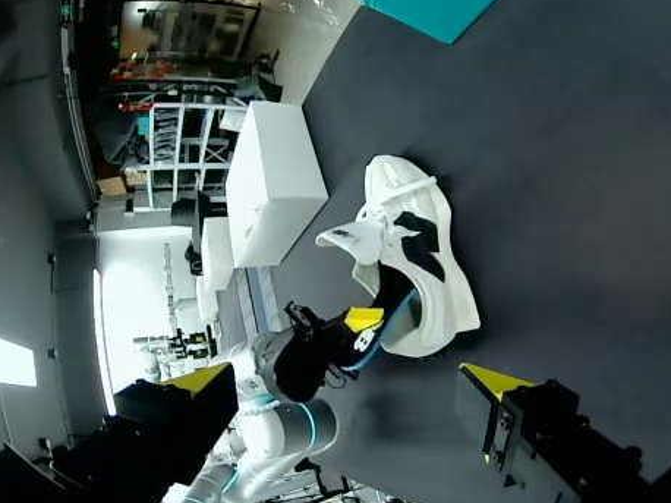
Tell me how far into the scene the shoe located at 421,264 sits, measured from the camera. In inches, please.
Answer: Approx. 13.7in.
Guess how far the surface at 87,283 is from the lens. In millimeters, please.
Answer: Approx. 3662mm.
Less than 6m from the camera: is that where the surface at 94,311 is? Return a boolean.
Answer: True
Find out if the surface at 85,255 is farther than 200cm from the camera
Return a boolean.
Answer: True
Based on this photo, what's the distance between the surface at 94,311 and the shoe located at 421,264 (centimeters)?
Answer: Approx. 516.0cm.
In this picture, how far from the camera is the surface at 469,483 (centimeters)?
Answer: Approx. 34.5cm.
